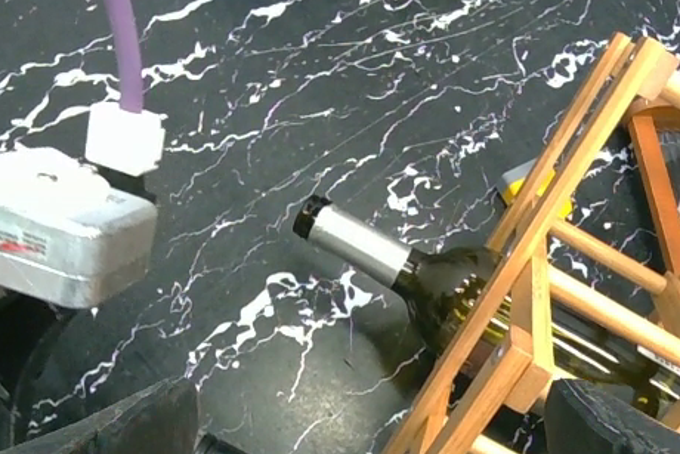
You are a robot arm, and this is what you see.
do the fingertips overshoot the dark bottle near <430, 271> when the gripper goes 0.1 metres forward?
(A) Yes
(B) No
B

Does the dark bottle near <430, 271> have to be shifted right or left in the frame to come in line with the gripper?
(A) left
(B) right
A

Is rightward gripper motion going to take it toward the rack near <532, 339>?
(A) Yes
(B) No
A

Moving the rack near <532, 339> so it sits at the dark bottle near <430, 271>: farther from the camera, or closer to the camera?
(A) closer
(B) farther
B

